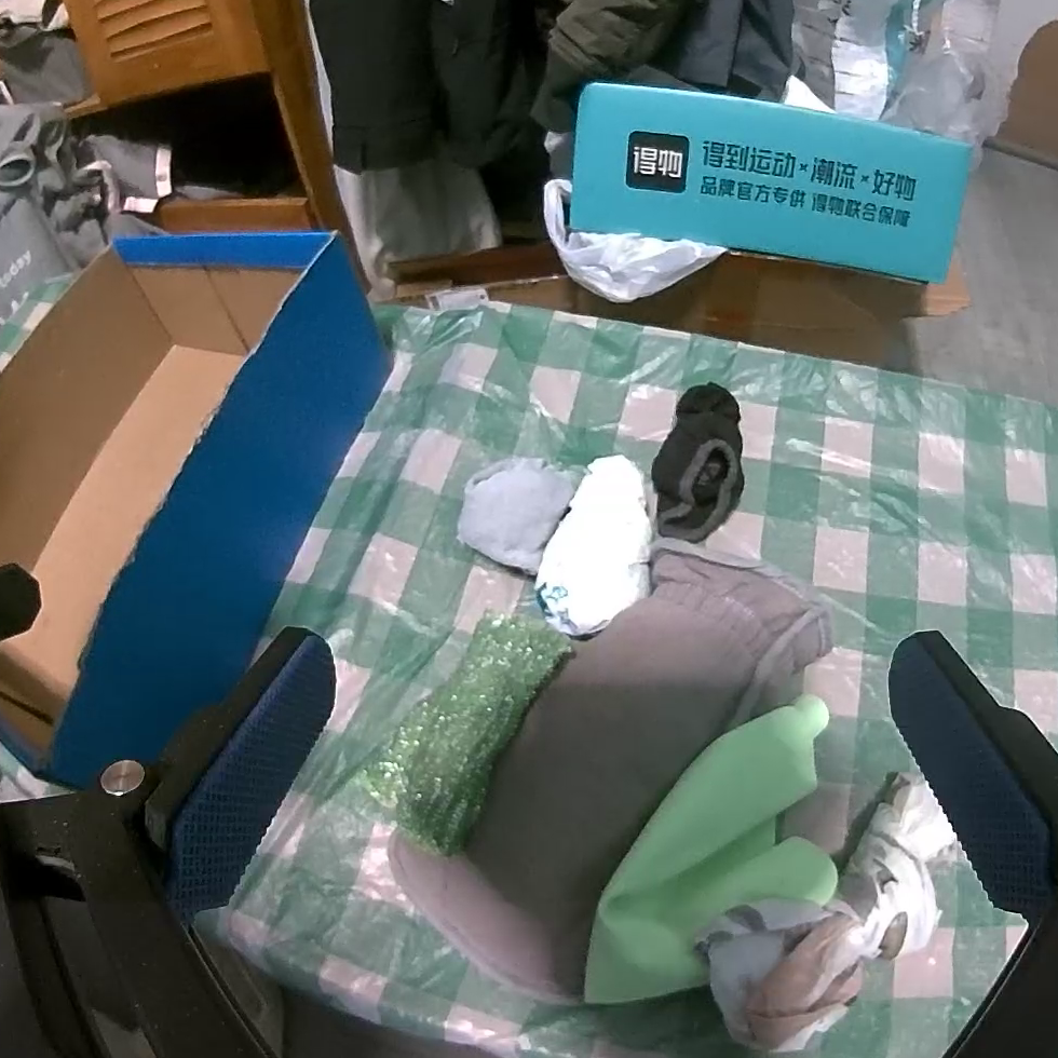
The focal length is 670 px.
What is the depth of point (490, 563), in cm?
33.4
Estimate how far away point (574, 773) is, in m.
0.233
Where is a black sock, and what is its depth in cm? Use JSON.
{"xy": [701, 461], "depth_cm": 32.1}
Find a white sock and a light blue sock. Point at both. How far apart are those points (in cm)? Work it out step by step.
White sock: at (598, 542), depth ≈ 30.6 cm
Light blue sock: at (517, 515), depth ≈ 30.4 cm
Offset in the image plane ≈ 3.9 cm
Depth offset = 30.6 - 30.4 = 0.2 cm
Distance = sqrt(offset in the image plane^2 + depth offset^2) = sqrt(3.9^2 + 0.2^2) = 3.9 cm
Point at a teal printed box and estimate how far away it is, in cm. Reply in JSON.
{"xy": [771, 186], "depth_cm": 52.1}
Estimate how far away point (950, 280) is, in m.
0.657
